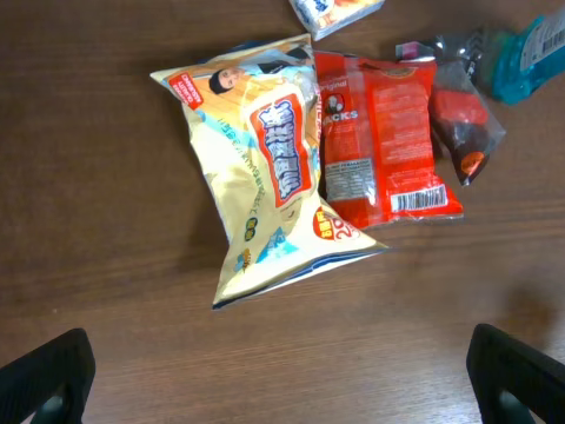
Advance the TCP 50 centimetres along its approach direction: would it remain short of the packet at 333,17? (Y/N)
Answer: N.
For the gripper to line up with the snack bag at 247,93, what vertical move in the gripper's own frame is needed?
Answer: Up 2.7 centimetres.
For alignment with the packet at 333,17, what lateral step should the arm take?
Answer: Right 4.3 centimetres.
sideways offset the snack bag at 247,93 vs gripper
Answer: Left 2.6 centimetres.
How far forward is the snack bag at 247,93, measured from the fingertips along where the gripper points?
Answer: 22.5 centimetres.
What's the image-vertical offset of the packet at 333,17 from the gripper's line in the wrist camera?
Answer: Up 7.9 centimetres.
